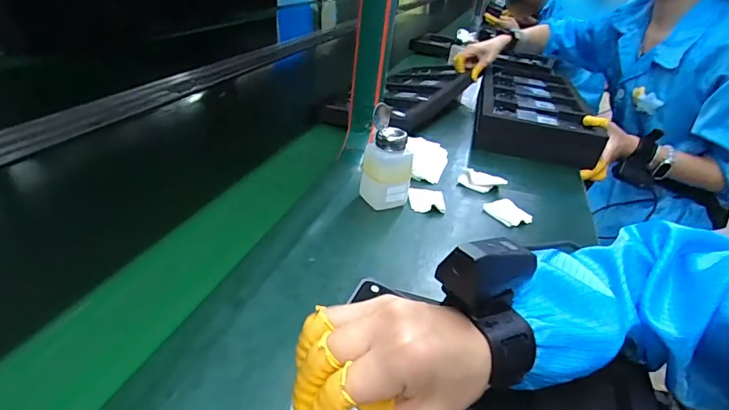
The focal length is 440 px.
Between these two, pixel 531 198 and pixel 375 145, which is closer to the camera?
pixel 375 145

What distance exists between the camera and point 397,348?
227 mm

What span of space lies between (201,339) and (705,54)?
0.845 metres

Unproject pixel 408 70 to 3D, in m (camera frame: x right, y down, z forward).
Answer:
(0.113, -0.345, 1.121)

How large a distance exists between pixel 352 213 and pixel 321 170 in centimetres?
10.8

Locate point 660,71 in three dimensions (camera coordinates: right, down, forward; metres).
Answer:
(0.508, -0.230, 0.755)

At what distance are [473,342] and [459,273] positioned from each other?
4.1cm

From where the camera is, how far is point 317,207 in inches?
23.11

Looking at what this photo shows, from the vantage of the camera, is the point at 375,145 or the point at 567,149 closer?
the point at 375,145

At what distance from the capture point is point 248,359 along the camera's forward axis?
35.7 centimetres

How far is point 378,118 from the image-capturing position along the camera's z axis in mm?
538

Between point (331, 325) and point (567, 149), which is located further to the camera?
point (567, 149)

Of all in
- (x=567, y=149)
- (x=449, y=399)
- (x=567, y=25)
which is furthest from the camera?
(x=567, y=25)

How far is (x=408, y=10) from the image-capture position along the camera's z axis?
7.372ft

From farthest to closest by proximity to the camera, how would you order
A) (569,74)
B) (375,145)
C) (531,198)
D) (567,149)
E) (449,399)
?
(569,74) > (567,149) > (531,198) > (375,145) > (449,399)

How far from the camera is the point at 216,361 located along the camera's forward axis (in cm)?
35.5

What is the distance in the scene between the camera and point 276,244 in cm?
50.3

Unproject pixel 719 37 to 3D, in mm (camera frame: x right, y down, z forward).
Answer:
(564, -267, 697)

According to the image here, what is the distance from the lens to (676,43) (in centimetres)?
73.0

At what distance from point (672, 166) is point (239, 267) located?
75.6 centimetres

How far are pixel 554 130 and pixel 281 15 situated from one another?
1.633m

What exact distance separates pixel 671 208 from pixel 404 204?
0.596 meters

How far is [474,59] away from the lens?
98.8 cm
